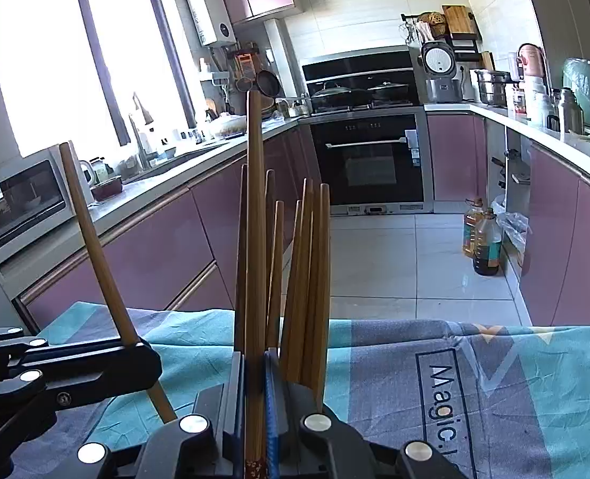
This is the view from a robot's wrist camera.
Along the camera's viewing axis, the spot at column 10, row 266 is 0.58 meters out.
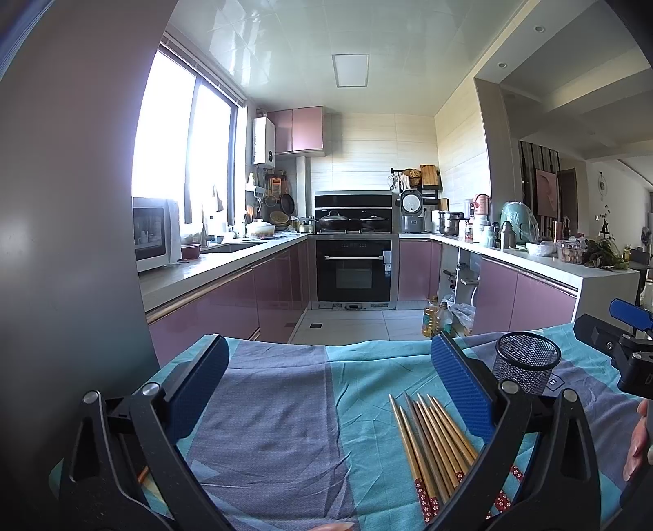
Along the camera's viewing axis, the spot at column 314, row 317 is 2.35 meters out.
